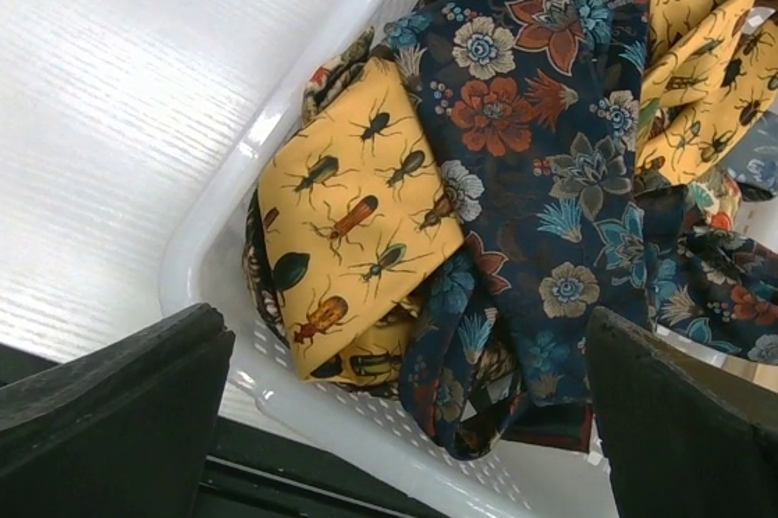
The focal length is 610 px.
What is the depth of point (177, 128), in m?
0.312
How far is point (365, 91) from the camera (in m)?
0.227
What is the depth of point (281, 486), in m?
0.342
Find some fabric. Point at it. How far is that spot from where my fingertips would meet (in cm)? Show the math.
Where the fingertips would meet: at (403, 316), depth: about 14.9 cm
Fabric: at (351, 185), depth: about 22.8 cm
Ahead = object depth - fingertip depth = 22.8 - 14.9 = 7.9 cm
Right of the fingertips: about -2.2 cm
Down from the fingertips: about -4.0 cm
Distance = sqrt(ahead^2 + right^2 + down^2) = sqrt(7.9^2 + (-2.2)^2 + (-4.0)^2) = 9.1 cm
